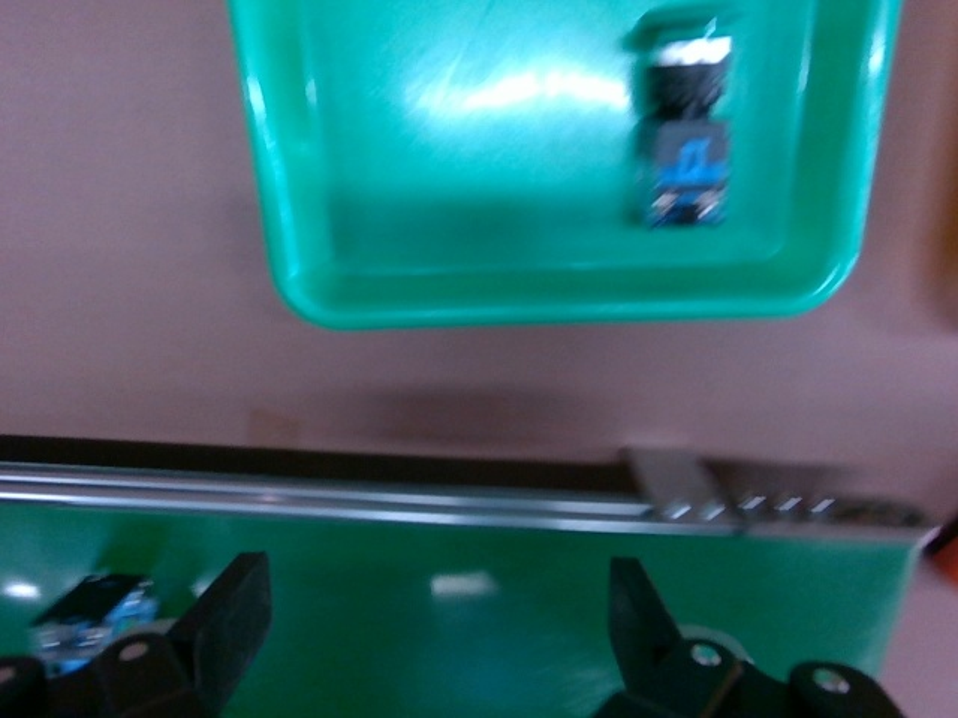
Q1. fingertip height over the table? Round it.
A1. The tips are 14 cm up.

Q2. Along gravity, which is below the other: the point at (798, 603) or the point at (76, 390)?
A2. The point at (76, 390) is lower.

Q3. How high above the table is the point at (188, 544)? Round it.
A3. Its height is 7 cm.

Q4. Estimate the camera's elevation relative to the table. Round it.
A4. It's 27 cm up.

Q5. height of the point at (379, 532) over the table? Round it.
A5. It's 7 cm up.

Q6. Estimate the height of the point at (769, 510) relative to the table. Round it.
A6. Its height is 6 cm.

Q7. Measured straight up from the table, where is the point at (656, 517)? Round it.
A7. Its height is 6 cm.

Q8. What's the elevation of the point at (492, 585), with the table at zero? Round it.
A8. Its height is 7 cm.

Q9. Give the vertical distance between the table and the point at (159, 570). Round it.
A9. It's 7 cm up.

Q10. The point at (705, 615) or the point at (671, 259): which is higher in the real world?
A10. The point at (705, 615) is higher.

